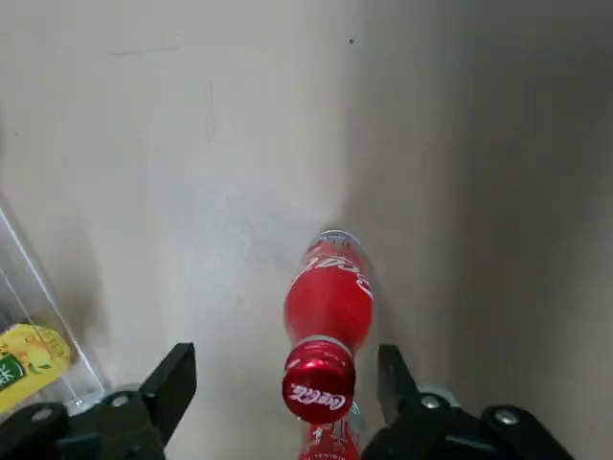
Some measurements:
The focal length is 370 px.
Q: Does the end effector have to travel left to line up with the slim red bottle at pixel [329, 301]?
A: no
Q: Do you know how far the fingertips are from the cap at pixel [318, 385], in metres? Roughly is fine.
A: about 0.02m
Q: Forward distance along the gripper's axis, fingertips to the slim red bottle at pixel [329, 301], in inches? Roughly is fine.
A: about 1in
